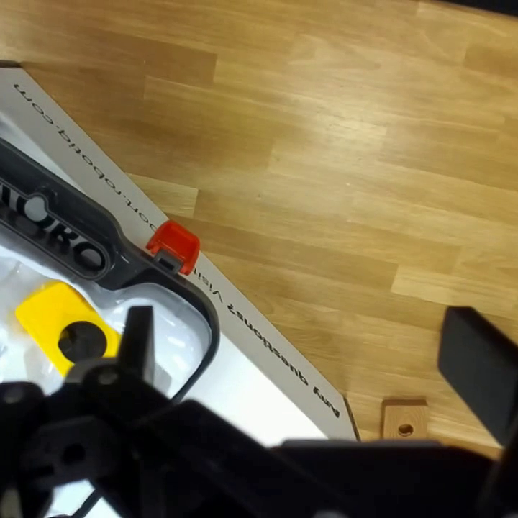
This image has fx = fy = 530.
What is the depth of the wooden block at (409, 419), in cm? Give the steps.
Actual span: about 4.4 cm
Edges: (381, 419), (427, 419)
Apparent span = 427 - 381 = 46 px
Distance from the camera = focal length * actual span / apparent span = 530 * 4.4 / 46 = 50.7 cm
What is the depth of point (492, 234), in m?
0.45
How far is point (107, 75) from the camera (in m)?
0.43
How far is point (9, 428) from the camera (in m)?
0.10
